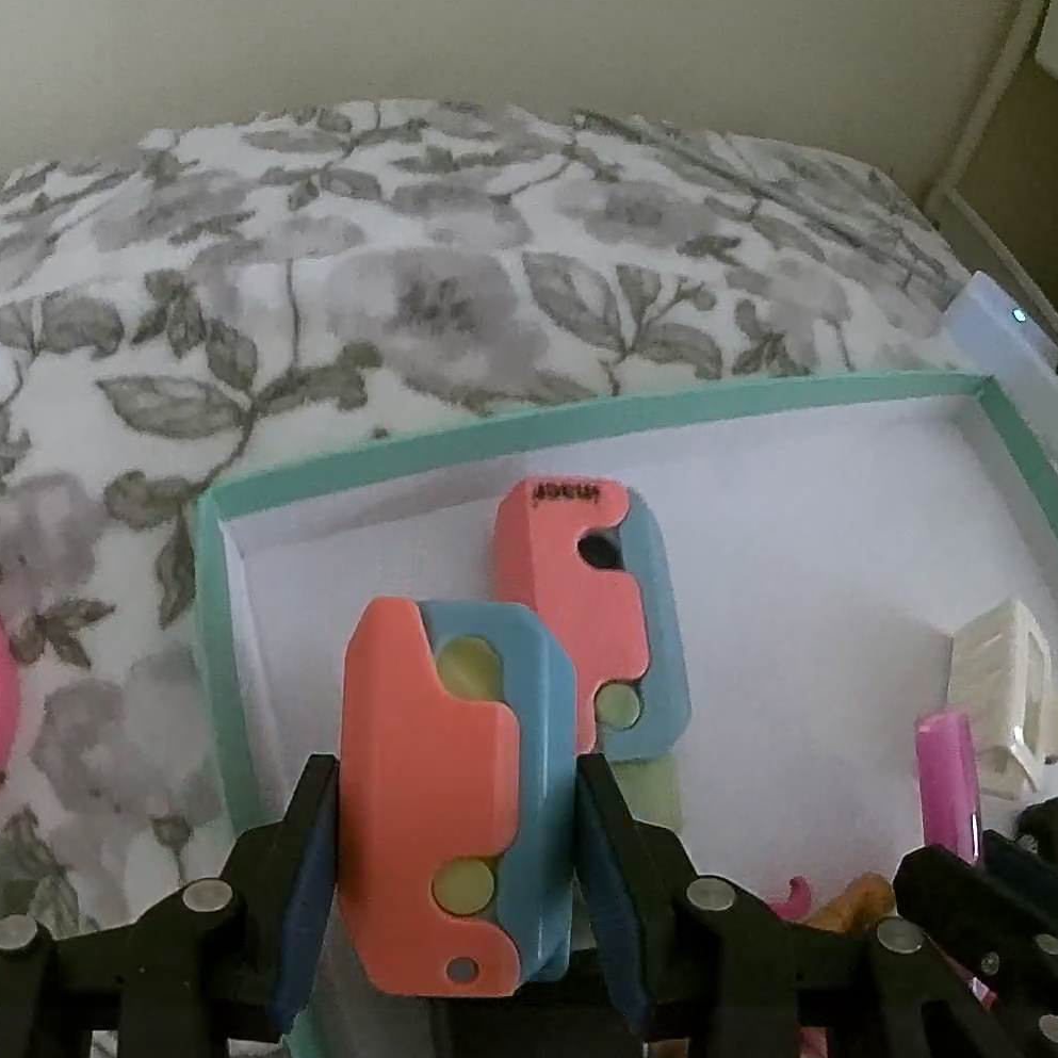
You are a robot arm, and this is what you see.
Operator: Coming at the purple tube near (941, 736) from the side opposite the orange-and-blue toy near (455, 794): is that the left or right in the camera image? Return JSON.
Robot: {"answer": "right"}
Operator: Going straight to the purple tube from the orange-and-blue toy, does the wrist move toward the image's left or right side? Return JSON.
Robot: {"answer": "right"}
